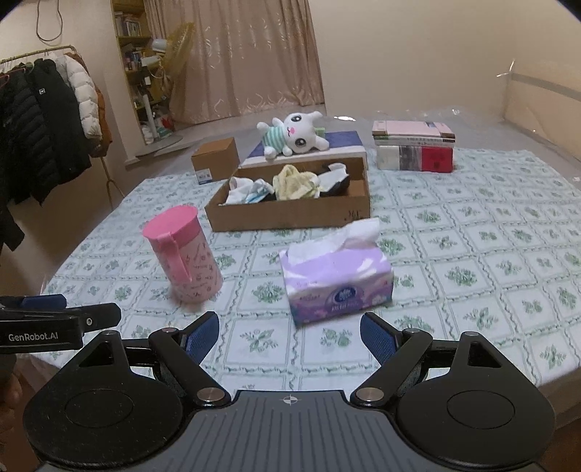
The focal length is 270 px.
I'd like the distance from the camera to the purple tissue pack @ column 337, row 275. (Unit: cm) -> 31.7 centimetres
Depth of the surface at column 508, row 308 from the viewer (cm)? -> 28.5 centimetres
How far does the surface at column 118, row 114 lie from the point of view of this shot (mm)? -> 1522 millimetres
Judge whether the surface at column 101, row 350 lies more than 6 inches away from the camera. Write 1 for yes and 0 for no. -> 0
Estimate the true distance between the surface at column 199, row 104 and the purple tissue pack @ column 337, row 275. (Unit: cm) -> 241.0 centimetres
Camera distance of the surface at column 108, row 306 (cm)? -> 17.2 centimetres
